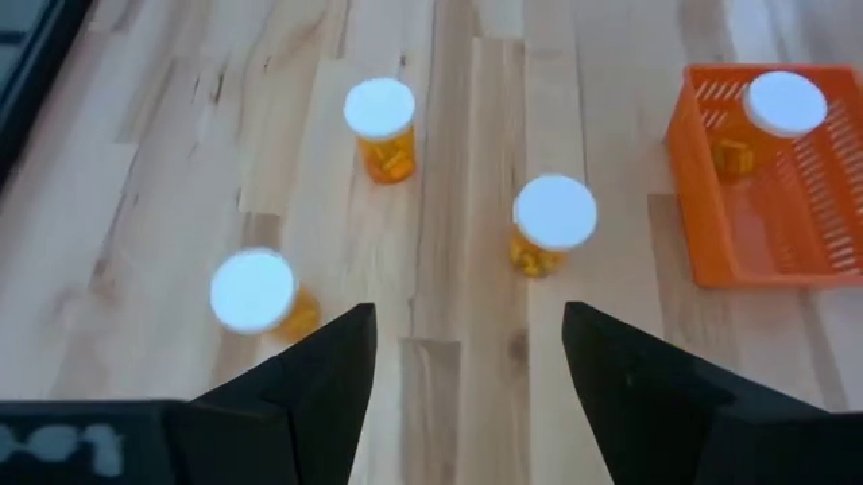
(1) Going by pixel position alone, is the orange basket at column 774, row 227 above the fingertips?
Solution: Yes.
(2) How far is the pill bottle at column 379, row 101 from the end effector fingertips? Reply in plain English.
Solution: The gap from the gripper tips to the pill bottle at column 379, row 101 is around 20.3 cm.
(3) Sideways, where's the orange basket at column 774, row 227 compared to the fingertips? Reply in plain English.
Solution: Seen from the wrist camera, the orange basket at column 774, row 227 is offset from the fingertips by 23.0 cm to the right.
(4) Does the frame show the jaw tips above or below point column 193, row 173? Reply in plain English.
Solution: In the frame, the jaw tips are below point column 193, row 173.
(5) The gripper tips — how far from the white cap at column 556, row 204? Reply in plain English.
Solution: The separation between the fingertips and the white cap at column 556, row 204 measures 15.3 cm.
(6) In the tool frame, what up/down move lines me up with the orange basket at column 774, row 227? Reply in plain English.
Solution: The TCP, moving up or down in the end effector's frame to center on the orange basket at column 774, row 227, needs to go 3.6 cm down.
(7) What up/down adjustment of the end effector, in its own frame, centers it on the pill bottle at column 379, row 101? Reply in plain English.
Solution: The TCP, moving up or down in the tool frame to center on the pill bottle at column 379, row 101, needs to go 4.7 cm up.
